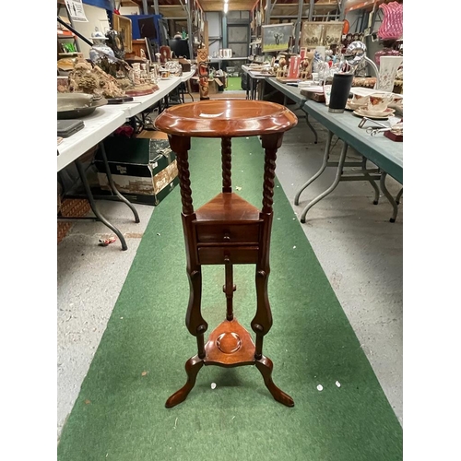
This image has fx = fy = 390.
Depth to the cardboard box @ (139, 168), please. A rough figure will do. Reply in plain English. Relative to the camera, the cardboard box @ (139, 168) sits at a depth of 2.1 m.
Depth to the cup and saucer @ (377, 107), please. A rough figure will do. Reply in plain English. Relative to the camera, the cup and saucer @ (377, 107) sits at a depth of 1.5 m.
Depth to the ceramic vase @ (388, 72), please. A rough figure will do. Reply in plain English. Relative to the camera, the ceramic vase @ (388, 72) sits at a depth of 1.7 m.
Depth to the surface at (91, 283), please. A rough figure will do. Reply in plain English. Relative to the camera, the surface at (91, 283) sits at a depth of 1.6 m.
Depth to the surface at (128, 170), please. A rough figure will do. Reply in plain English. Relative to the camera, the surface at (128, 170) sits at a depth of 2.1 m.
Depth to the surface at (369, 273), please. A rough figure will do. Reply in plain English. Relative to the camera, the surface at (369, 273) sits at a depth of 1.6 m.
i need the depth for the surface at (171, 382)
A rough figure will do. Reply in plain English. Relative to the camera, the surface at (171, 382) sits at a depth of 1.2 m.
